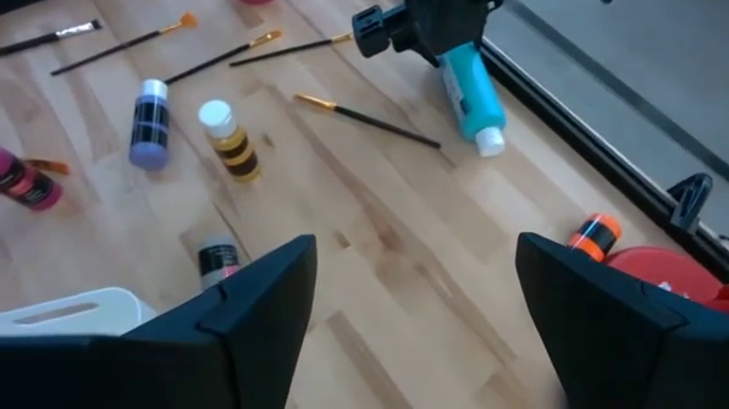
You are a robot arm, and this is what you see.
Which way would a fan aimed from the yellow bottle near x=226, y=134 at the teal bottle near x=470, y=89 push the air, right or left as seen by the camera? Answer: right
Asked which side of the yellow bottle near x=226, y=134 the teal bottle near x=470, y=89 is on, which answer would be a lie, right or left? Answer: left
